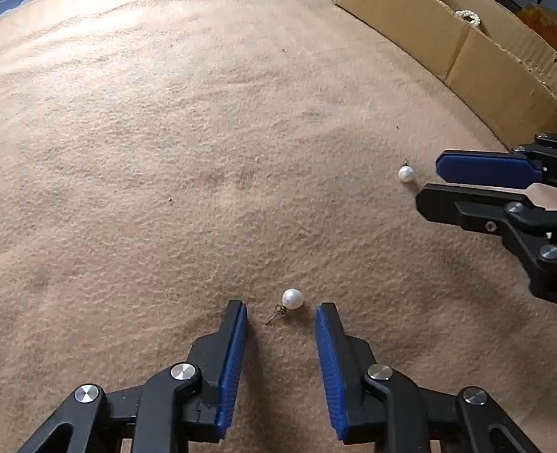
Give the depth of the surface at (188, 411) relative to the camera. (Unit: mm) 66
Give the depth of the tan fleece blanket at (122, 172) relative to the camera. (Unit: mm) 148
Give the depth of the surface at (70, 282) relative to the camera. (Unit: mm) 120
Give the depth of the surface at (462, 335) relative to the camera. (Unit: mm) 131
